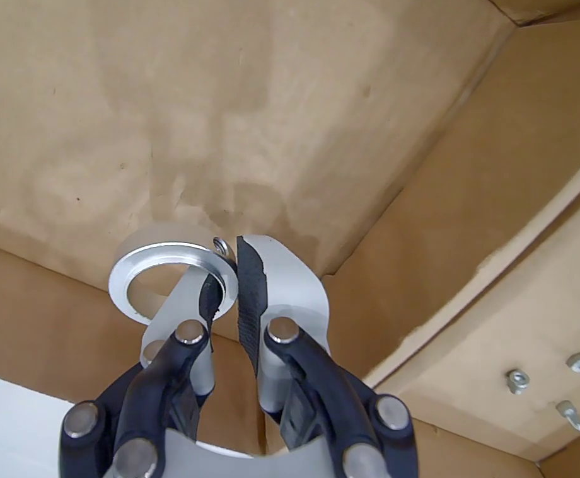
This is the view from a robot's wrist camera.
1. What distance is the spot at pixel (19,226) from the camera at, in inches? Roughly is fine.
5 in
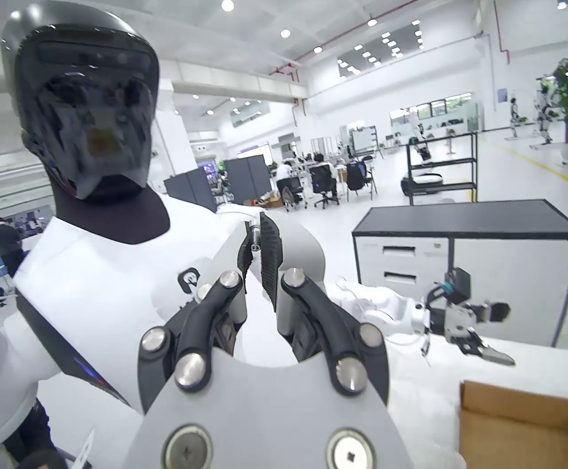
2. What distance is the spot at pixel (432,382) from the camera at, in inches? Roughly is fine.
20 in
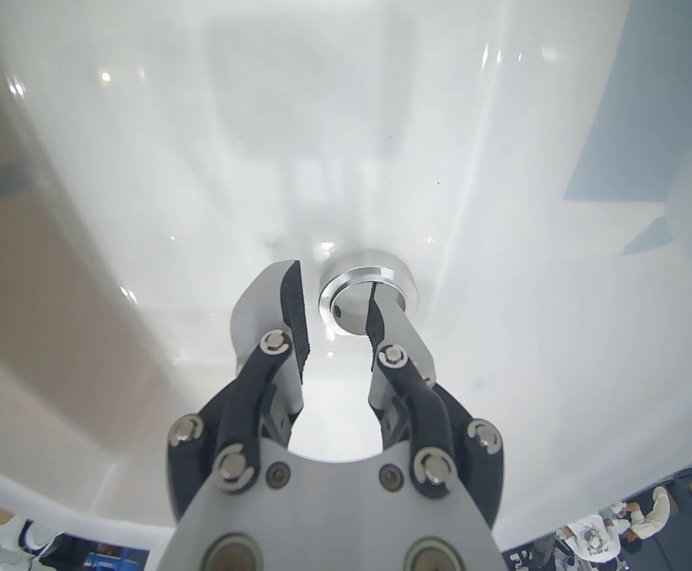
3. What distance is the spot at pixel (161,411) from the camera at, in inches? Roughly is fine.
6 in
